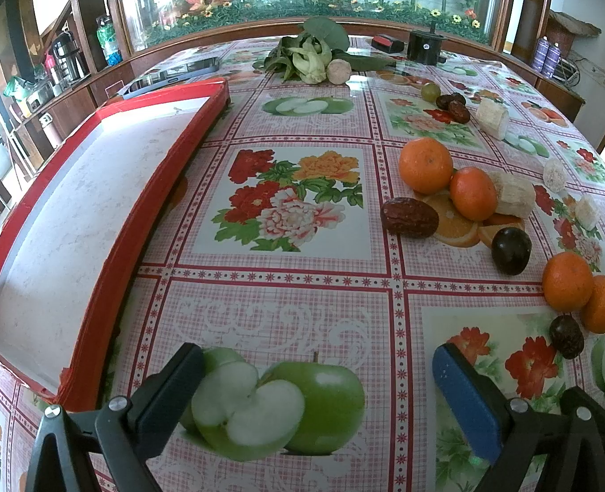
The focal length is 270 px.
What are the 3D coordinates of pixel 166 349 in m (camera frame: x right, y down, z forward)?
(-0.066, 0.048, 0.112)

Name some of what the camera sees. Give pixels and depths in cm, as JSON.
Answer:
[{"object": "brown date", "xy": [409, 217], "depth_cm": 13.4}, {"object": "black box", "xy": [427, 45], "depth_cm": 33.5}, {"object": "red-rimmed white tray", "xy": [114, 245], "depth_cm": 11.2}]

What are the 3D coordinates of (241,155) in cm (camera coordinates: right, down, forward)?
(-4.6, -6.9, 19.6)

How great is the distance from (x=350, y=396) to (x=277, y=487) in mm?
50

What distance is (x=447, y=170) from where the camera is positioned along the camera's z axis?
0.144 meters

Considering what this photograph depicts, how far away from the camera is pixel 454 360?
0.084 m

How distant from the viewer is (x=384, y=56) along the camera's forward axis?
1.254 ft

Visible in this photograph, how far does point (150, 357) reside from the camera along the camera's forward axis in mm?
110

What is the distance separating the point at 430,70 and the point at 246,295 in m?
0.444

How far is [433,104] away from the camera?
252 mm

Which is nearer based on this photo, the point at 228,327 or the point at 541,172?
the point at 228,327

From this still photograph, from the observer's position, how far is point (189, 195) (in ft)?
0.569

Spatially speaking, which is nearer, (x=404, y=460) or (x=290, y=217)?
(x=404, y=460)

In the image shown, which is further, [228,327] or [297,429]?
[228,327]

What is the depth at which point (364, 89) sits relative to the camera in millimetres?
266

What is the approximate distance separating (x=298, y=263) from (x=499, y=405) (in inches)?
4.26

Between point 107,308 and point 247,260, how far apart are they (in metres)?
0.078

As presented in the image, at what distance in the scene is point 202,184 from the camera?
17.9cm
